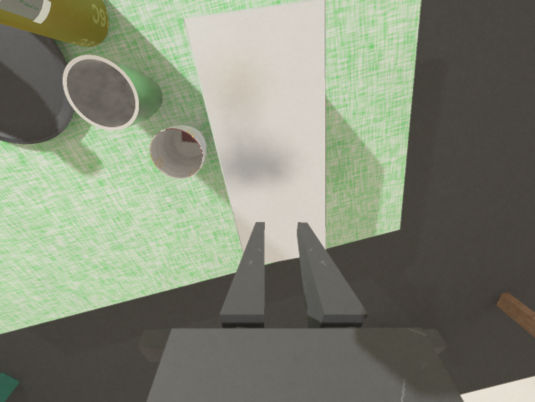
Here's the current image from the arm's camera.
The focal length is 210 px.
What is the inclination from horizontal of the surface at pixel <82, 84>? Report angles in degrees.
89°
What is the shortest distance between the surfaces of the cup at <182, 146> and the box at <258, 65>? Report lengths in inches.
1.0 inches
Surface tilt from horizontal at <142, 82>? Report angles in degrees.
88°
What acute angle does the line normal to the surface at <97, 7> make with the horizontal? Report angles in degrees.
0°
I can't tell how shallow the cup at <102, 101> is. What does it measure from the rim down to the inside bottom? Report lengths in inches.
2.9 inches
